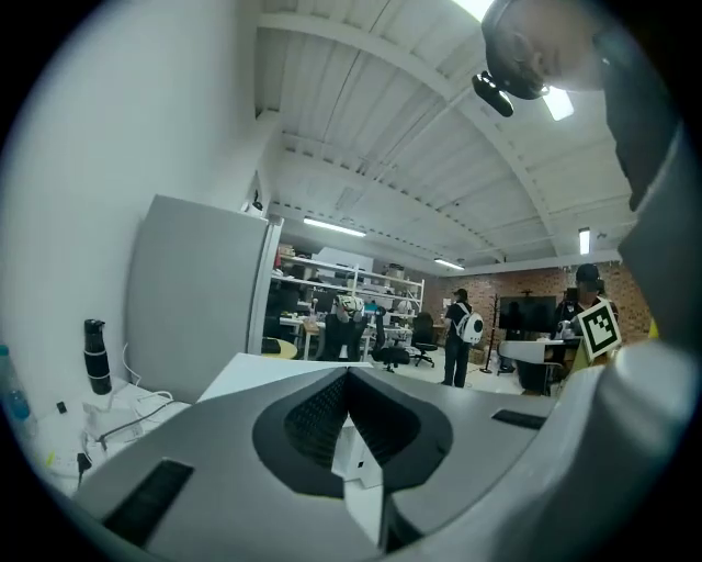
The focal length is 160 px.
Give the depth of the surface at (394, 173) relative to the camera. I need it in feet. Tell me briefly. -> Somewhere near 6.3 feet.
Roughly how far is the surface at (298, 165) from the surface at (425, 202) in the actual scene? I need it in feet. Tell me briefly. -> 6.4 feet or so.
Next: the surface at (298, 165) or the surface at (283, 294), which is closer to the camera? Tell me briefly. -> Going with the surface at (298, 165).
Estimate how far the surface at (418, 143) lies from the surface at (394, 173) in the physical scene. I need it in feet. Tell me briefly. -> ~1.9 feet
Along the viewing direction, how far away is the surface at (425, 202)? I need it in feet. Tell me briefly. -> I'd say 7.9 feet.
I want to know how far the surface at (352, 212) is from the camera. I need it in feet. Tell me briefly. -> It's 10.3 feet away.
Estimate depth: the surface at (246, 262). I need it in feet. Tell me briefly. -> 1.8 feet from the camera.
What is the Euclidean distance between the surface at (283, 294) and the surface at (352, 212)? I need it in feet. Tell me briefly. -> I get 6.7 feet.
